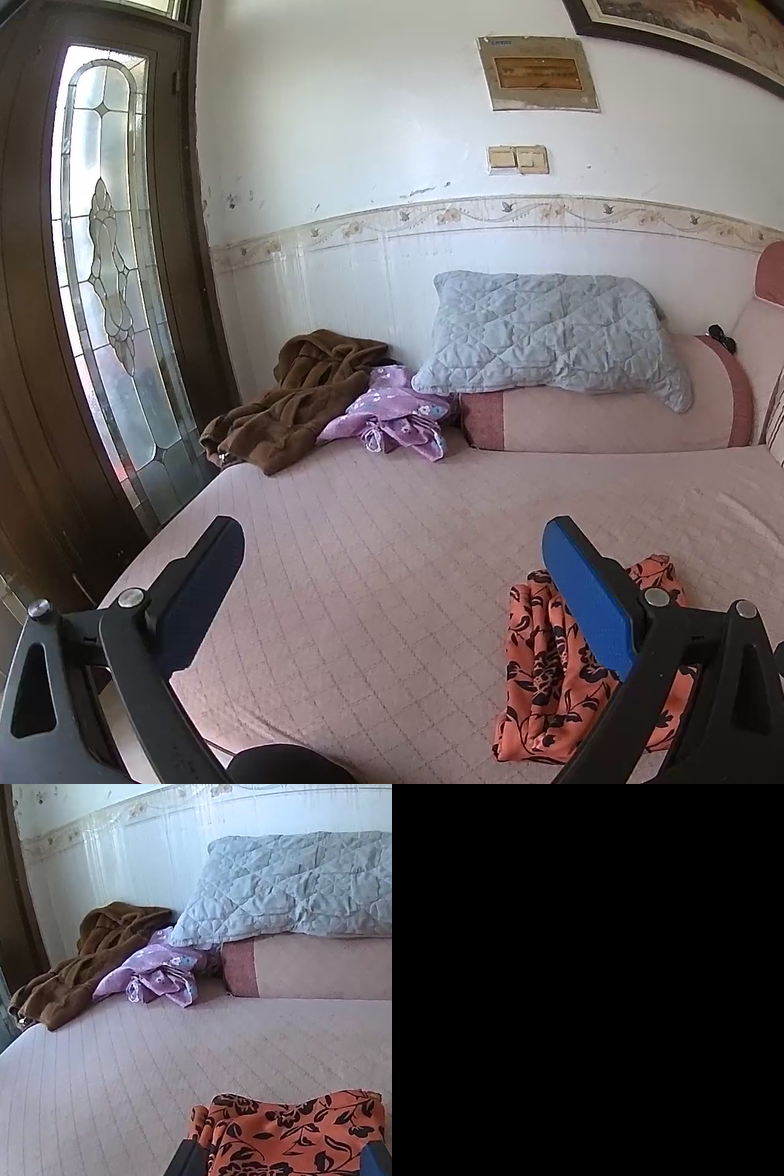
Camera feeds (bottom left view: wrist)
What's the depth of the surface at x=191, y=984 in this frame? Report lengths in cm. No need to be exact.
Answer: approx. 85 cm
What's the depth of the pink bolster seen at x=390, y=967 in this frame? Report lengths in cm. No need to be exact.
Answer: approx. 71 cm
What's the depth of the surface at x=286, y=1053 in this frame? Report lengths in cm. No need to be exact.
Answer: approx. 60 cm
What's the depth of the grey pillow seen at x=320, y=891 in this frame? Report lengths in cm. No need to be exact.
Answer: approx. 72 cm
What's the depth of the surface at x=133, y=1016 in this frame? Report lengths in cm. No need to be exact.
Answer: approx. 85 cm
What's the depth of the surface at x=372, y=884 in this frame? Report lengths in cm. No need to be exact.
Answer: approx. 68 cm
